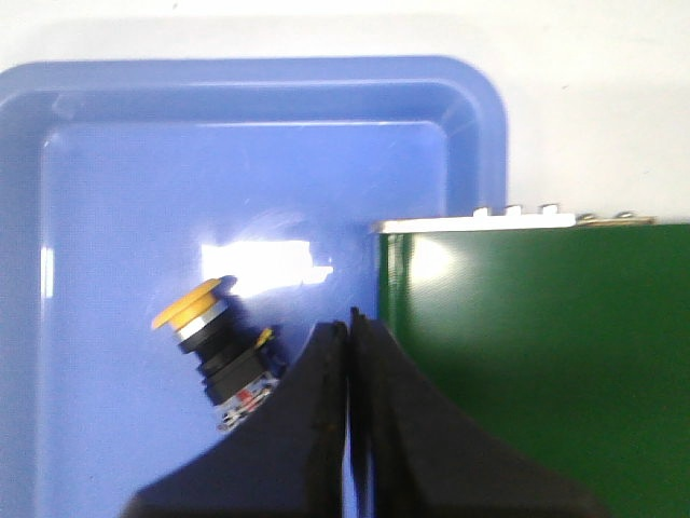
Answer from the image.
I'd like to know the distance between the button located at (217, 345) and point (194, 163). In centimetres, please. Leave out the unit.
9.5

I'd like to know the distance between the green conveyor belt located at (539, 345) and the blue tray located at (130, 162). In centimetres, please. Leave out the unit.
21.6

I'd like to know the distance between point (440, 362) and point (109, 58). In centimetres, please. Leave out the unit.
22.1

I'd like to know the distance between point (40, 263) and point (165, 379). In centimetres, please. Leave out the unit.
8.8

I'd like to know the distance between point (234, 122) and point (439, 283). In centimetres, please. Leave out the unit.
13.7

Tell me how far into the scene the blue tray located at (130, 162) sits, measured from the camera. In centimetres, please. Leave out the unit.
27.7

